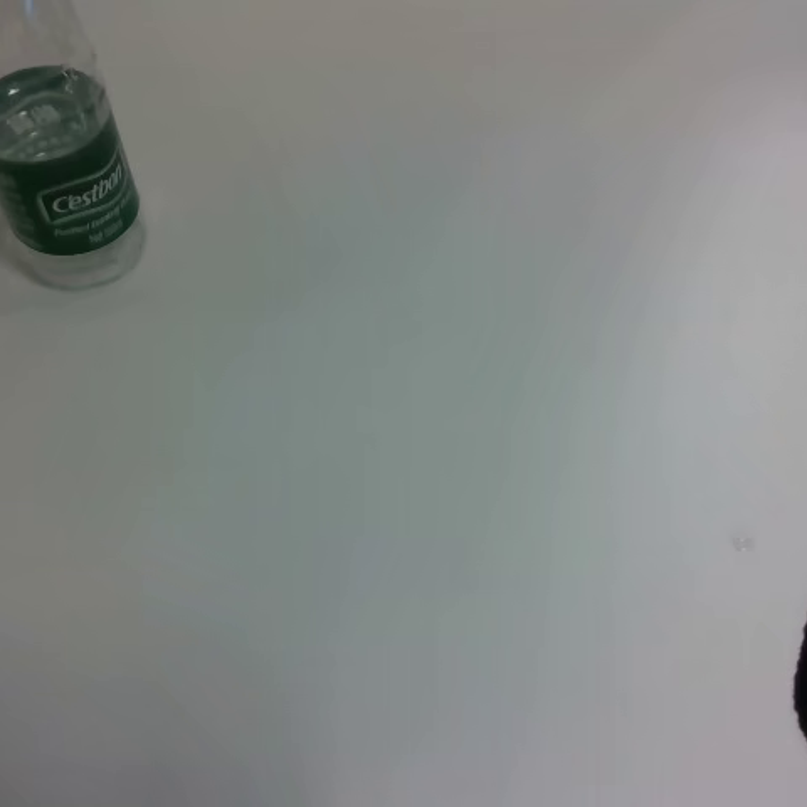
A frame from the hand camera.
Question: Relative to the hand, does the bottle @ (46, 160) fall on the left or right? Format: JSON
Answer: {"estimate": "left"}

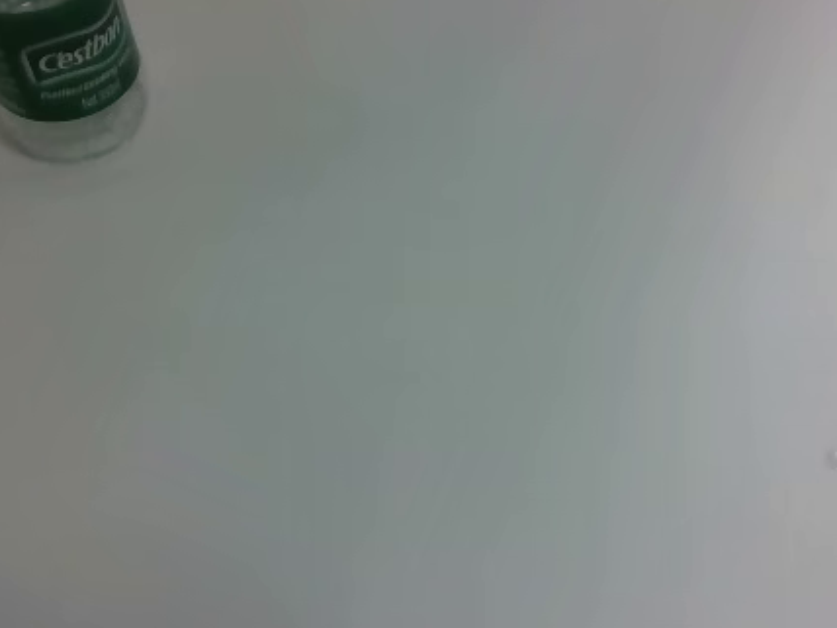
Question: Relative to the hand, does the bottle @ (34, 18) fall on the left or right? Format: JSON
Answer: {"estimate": "left"}

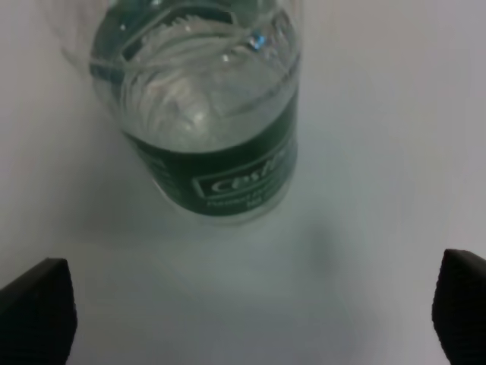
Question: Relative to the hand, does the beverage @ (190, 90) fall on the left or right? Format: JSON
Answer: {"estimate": "left"}

